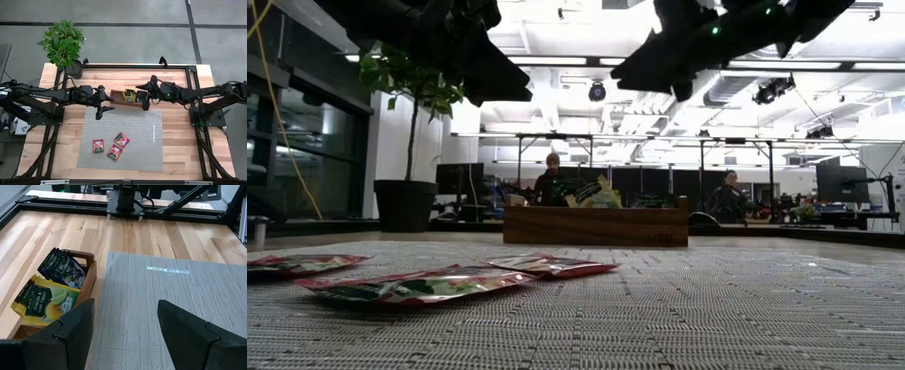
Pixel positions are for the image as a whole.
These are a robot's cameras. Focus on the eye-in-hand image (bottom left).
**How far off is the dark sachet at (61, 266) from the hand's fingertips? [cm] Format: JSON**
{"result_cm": 22.7}

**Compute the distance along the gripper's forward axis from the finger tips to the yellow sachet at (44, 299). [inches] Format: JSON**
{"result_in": 4.8}

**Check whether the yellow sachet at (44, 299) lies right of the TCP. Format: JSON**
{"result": false}

